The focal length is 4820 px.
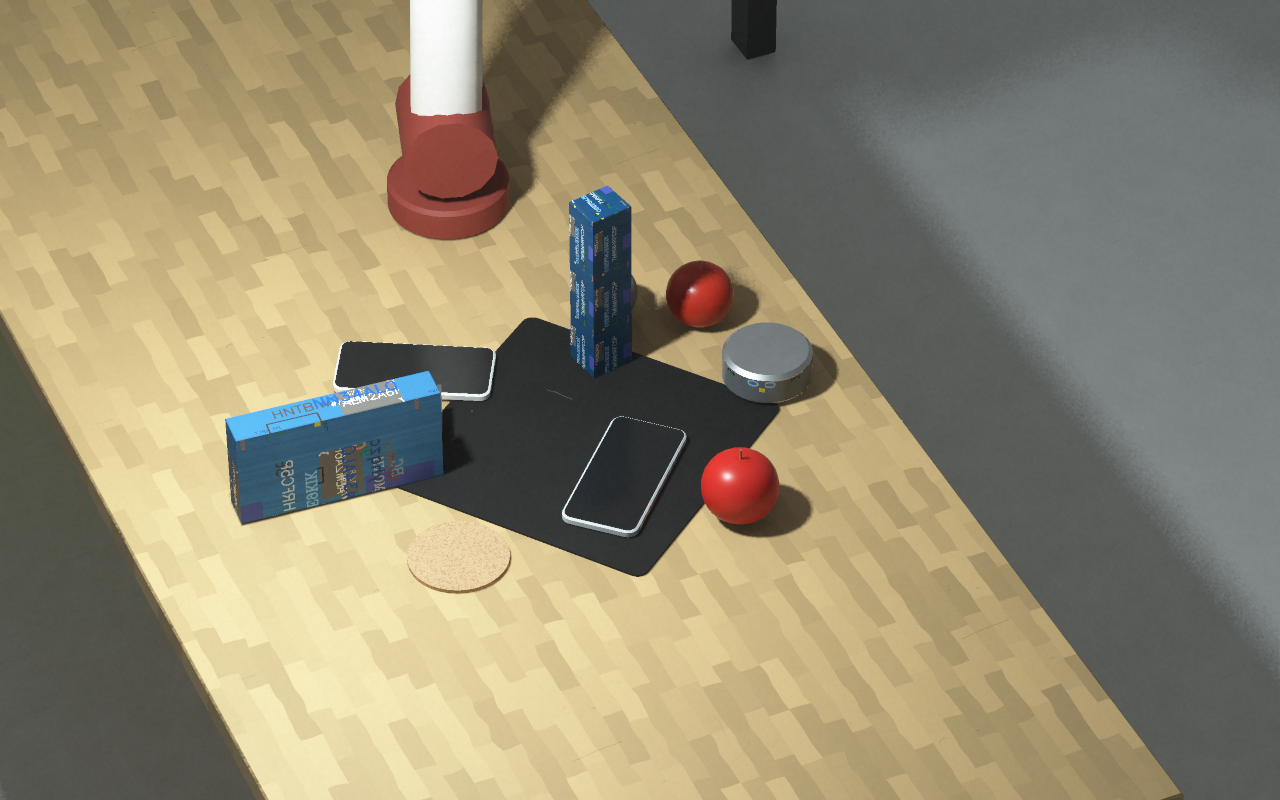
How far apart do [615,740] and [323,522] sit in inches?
15.26

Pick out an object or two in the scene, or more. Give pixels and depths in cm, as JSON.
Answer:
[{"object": "phone", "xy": [403, 360], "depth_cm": 453.5}]

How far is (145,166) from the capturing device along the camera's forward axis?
4.779 metres

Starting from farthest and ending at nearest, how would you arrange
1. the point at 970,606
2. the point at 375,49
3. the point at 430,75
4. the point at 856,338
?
the point at 856,338
the point at 375,49
the point at 430,75
the point at 970,606

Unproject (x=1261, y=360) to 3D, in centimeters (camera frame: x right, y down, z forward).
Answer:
(71.5, -4.5, 554.5)

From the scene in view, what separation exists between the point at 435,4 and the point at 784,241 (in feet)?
4.081

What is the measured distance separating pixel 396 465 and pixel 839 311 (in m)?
1.309

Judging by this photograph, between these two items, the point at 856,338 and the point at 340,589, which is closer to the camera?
the point at 340,589

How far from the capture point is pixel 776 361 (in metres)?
4.492

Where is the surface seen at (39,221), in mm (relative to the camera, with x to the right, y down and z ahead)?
(-587, -175, 4712)

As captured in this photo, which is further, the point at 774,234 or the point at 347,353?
the point at 774,234

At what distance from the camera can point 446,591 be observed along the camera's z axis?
14.123 ft

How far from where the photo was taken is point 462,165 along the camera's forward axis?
4642 millimetres

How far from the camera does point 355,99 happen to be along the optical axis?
486.3cm

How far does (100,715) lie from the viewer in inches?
200.80

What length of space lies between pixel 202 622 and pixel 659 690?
1.360 feet

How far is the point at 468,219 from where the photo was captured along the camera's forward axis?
4674 mm

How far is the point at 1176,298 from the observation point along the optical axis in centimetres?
563.0
